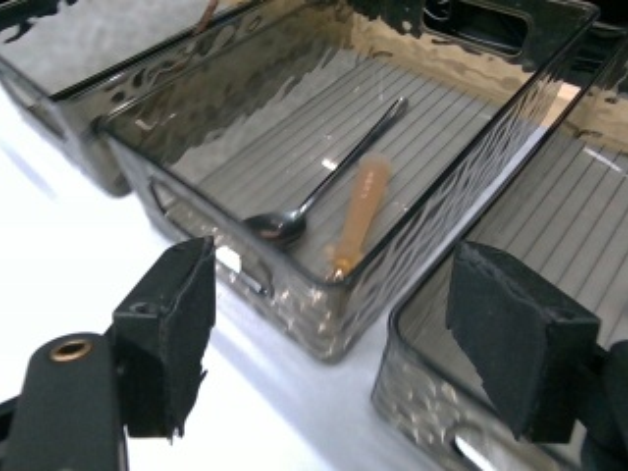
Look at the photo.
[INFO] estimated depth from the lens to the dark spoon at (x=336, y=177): 286 millimeters
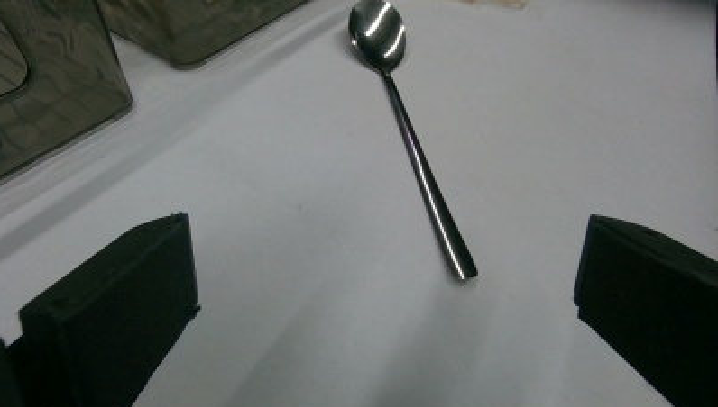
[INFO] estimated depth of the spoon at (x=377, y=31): 229 millimeters
